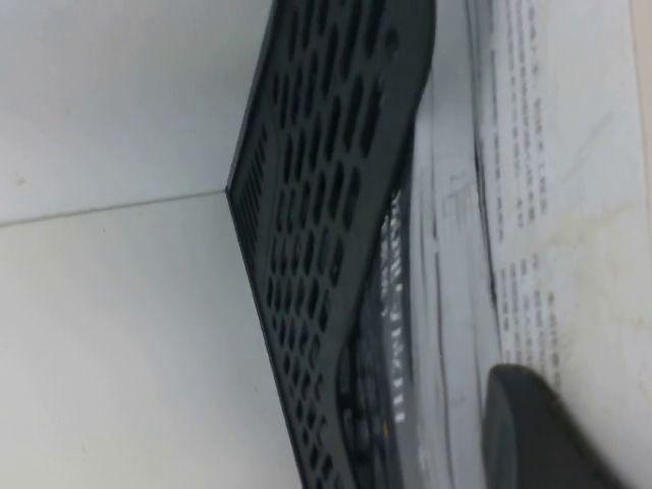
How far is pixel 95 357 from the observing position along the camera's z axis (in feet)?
1.187

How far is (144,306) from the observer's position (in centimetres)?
38.1

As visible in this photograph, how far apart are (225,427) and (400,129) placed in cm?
26.8

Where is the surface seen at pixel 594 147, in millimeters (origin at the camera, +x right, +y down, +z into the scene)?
(38, -15, 87)

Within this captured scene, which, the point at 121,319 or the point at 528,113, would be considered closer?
the point at 528,113

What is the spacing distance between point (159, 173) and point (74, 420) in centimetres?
15.4

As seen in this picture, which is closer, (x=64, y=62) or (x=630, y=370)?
(x=630, y=370)

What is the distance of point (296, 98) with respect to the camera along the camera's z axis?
0.235m

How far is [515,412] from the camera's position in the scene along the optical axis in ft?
0.300

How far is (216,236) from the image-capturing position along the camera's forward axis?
1.346 feet

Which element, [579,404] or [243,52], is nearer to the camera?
[579,404]

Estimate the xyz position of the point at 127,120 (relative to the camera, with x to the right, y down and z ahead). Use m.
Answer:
(-0.105, -0.072, 0.335)

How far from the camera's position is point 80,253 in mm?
382

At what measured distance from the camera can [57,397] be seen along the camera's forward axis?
0.349 metres

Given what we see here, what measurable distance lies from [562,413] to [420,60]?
77 mm

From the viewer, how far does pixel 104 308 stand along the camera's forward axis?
0.374m

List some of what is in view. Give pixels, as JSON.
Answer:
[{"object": "dark-spined book", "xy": [395, 346]}]

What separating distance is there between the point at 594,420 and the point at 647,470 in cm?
1.1
